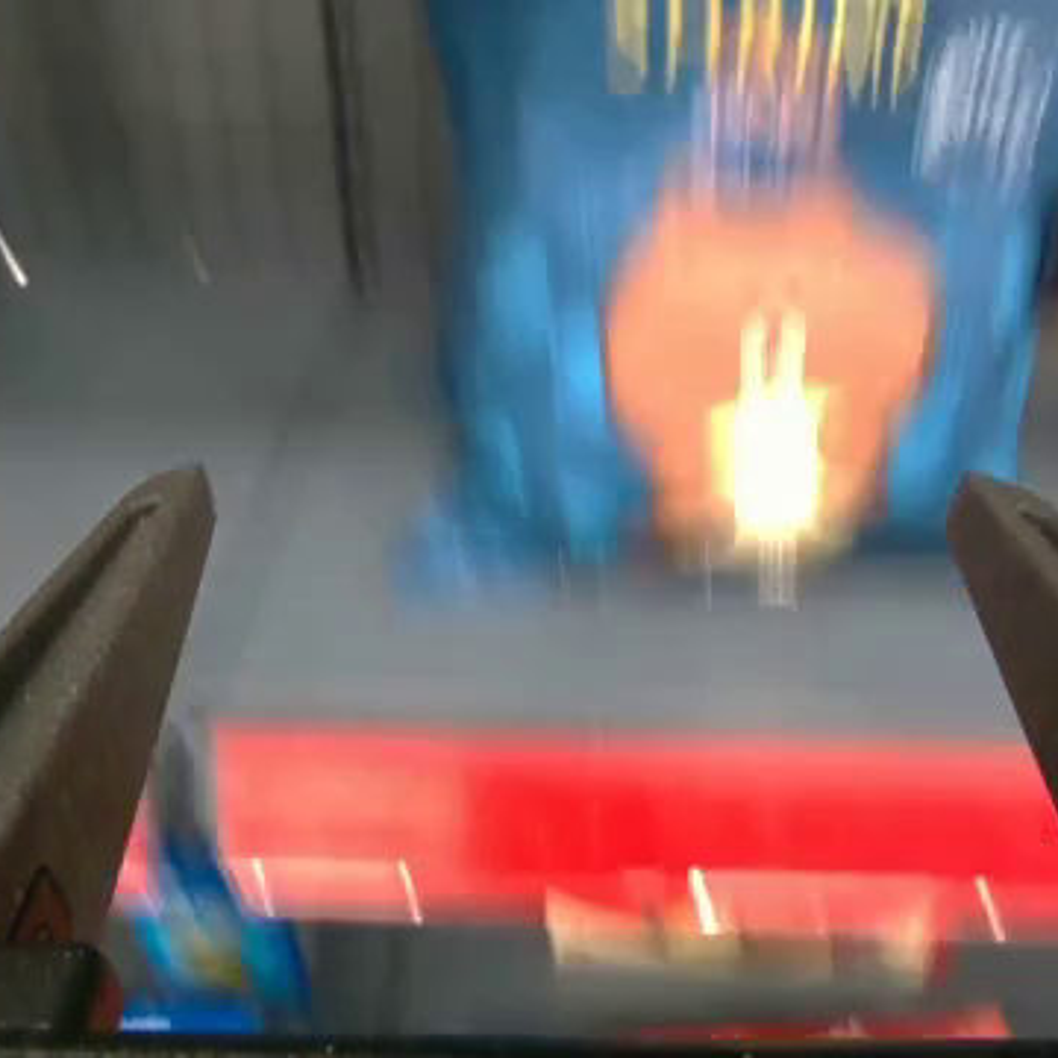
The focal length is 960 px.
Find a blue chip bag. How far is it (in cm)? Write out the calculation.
Location: (768, 171)
Edge pixels: (451, 296), (1035, 296)
Apparent size = 1035 - 451 = 584 px
True size: about 17.0 cm
Depth = focal length * true size / apparent size = 960 * 17.0 / 584 = 27.9 cm
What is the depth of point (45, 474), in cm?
35.4
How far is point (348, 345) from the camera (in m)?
0.45
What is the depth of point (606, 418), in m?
0.29
